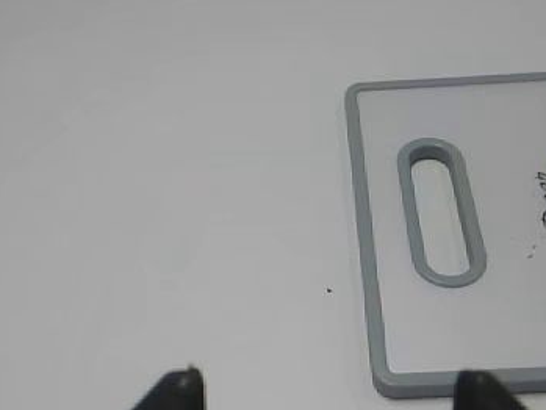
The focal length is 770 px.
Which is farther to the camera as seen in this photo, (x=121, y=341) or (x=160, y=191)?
(x=160, y=191)

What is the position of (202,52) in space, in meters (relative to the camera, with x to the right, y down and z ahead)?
(-0.051, -0.112, 0.572)

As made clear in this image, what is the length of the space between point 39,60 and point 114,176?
0.479 feet

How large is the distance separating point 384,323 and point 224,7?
318mm

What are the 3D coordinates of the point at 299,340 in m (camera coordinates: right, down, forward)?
(0.014, 0.071, 0.399)

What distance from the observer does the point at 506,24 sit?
55.9 cm

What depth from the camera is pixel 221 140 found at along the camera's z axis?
507 millimetres

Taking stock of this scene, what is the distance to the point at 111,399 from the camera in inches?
15.15

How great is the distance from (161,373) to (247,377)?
45 mm

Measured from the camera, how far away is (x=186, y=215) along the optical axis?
1.528ft

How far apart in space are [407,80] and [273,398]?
0.253 m

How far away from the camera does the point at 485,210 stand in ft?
1.449

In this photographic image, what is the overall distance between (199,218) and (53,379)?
12.4 cm

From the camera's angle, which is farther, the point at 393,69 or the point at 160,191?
the point at 393,69

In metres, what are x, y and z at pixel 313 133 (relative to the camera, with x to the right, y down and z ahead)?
(0.027, -0.047, 0.503)

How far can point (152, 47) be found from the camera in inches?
22.93

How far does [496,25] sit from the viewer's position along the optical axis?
0.559 metres

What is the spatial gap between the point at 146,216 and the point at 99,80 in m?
0.142

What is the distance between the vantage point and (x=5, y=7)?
2.090ft

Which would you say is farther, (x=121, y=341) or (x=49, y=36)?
(x=49, y=36)

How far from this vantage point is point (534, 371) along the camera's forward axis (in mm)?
369

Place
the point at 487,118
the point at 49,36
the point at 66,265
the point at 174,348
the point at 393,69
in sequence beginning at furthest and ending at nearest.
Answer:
the point at 49,36 > the point at 393,69 > the point at 487,118 > the point at 66,265 > the point at 174,348

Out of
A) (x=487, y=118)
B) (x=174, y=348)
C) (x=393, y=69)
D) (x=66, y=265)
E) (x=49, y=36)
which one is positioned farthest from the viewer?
(x=49, y=36)
